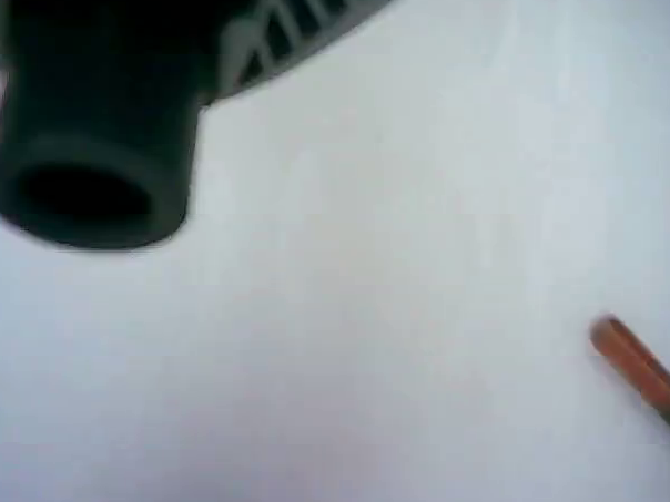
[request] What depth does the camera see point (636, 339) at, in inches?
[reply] 9.6 inches or so.
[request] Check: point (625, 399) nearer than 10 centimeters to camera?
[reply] No
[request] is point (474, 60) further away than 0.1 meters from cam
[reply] Yes
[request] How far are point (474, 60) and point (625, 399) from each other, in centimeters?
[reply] About 18.3 centimeters apart.
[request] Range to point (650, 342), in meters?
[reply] Close to 0.245 meters.
